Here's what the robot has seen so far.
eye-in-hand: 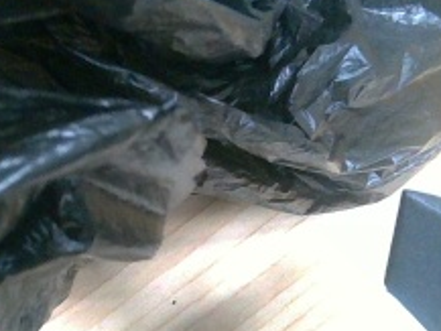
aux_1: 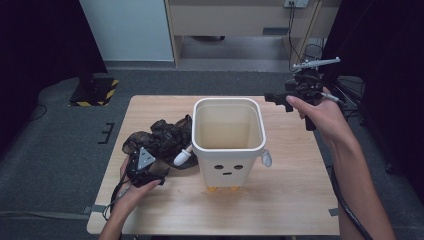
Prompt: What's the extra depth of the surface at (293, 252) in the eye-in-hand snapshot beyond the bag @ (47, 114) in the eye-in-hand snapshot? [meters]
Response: 0.121

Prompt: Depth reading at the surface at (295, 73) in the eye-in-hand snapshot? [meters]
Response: 0.092

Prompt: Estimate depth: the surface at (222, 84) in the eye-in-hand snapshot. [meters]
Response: 0.098

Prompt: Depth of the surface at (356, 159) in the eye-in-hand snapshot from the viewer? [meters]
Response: 0.107

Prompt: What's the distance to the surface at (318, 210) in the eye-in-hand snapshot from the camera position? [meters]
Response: 0.133

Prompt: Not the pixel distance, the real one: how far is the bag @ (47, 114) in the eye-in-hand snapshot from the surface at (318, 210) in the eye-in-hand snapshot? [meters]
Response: 0.099

